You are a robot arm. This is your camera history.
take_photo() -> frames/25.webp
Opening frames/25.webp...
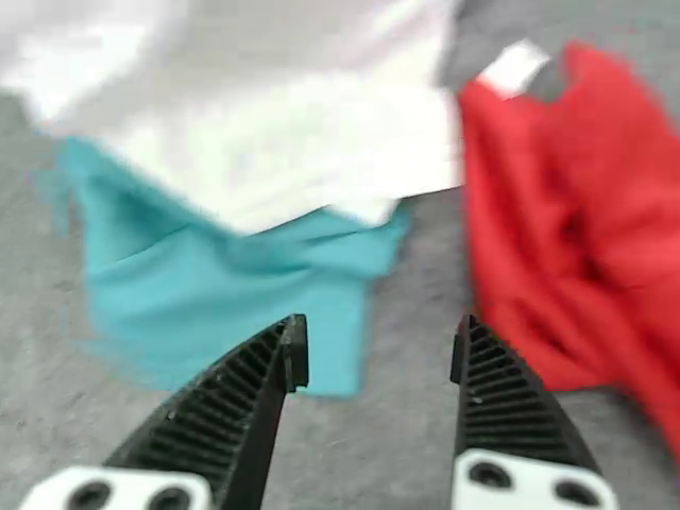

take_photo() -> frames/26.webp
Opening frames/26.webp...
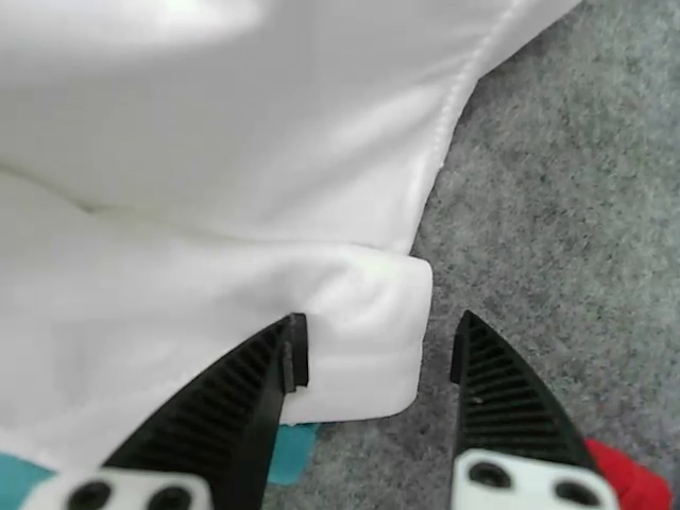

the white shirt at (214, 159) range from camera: 0.137 meters
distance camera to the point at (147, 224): 0.145 meters
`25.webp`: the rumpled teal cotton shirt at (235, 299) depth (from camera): 0.183 meters
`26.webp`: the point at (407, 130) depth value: 0.144 meters
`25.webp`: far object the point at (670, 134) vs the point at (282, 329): the point at (670, 134)
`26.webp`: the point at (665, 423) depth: 0.162 meters
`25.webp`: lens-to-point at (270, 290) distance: 0.187 meters
